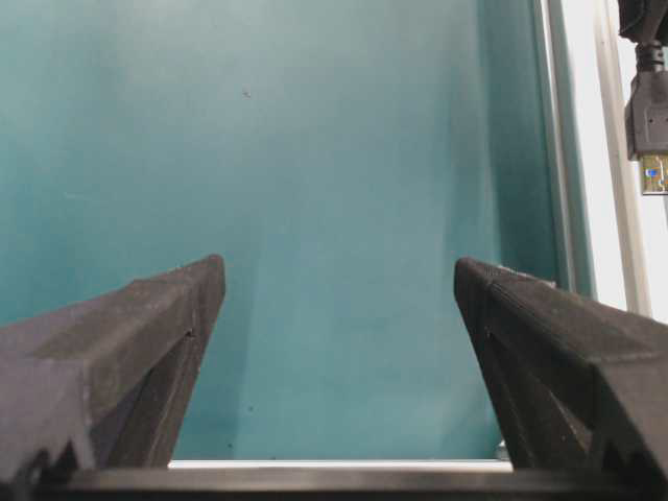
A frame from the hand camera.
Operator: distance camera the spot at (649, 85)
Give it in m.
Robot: Roughly 0.223 m from the viewpoint.
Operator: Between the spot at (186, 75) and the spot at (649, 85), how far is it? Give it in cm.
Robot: About 17.1 cm apart.
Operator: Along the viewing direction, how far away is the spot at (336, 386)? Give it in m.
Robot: Around 0.234 m.
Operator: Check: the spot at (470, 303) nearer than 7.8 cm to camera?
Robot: No
